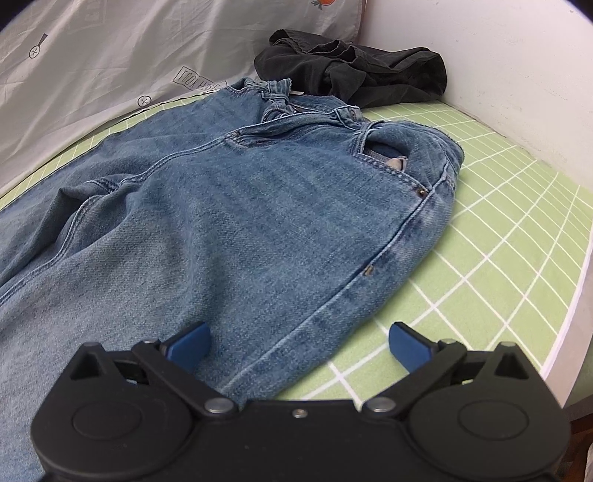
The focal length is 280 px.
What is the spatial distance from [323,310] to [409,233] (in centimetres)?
7.8

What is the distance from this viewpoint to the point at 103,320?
0.149 metres

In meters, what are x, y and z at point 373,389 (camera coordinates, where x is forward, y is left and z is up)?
(0.130, -0.037, -0.069)

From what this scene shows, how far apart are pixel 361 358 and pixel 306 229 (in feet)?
0.294

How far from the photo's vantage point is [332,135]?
0.824 ft

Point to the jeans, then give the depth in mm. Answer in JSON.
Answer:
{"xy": [259, 207], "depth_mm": 193}

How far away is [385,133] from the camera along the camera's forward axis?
226mm

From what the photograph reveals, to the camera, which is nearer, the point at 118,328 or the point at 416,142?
the point at 118,328

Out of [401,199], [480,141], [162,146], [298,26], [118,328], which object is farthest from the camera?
[298,26]

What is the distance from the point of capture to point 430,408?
50 millimetres

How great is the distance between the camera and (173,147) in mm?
261

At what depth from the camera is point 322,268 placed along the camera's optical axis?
166mm

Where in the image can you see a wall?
(500, 55)

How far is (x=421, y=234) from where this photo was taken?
0.575 ft

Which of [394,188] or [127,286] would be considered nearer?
[127,286]

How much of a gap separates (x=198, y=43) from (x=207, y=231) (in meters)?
0.456

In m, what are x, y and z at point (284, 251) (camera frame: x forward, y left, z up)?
(0.177, 0.012, 0.004)

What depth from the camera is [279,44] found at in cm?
39.4

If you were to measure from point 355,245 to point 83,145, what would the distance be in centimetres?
52.2
